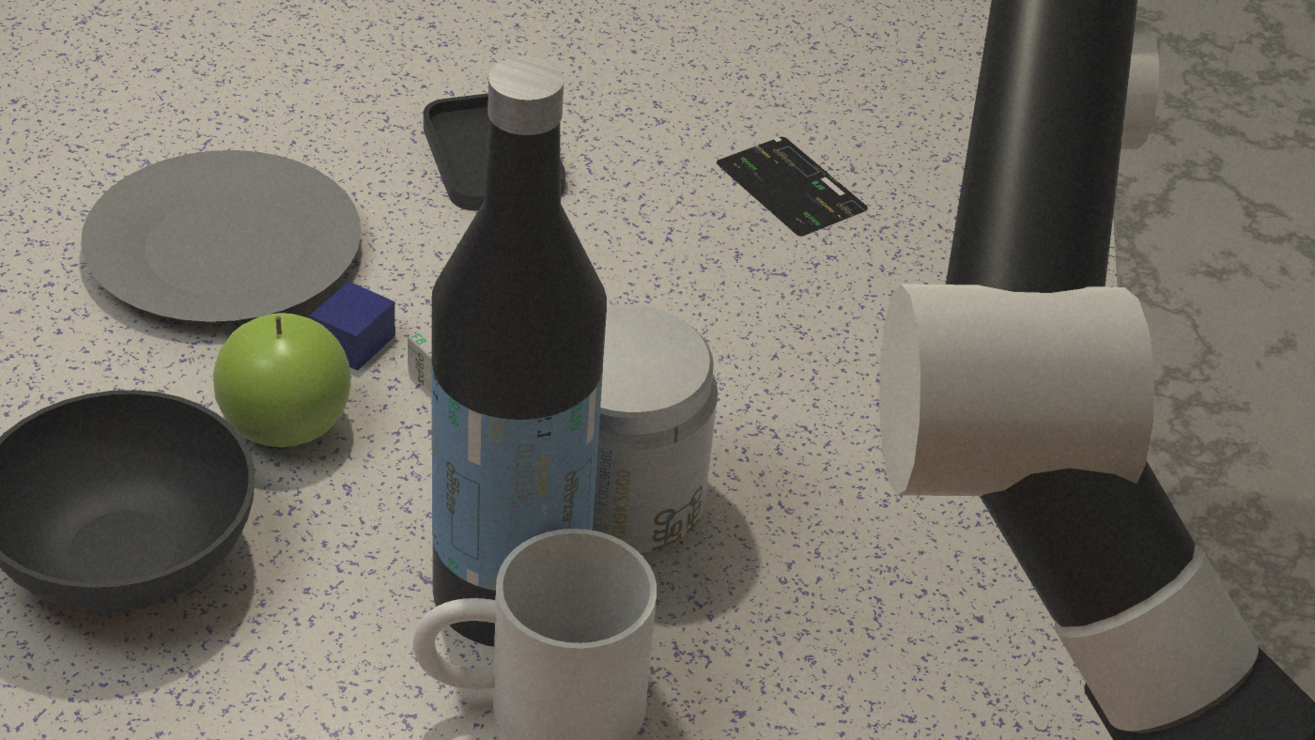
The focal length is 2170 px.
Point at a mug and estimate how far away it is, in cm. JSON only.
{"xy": [566, 607], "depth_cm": 101.7}
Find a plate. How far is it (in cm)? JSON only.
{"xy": [221, 236], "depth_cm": 124.6}
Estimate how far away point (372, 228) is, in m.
1.266
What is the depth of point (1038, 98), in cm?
69.4
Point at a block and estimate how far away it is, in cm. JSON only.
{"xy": [358, 321], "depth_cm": 116.7}
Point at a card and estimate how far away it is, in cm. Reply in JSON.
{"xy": [792, 186], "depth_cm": 132.2}
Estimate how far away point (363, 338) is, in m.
1.165
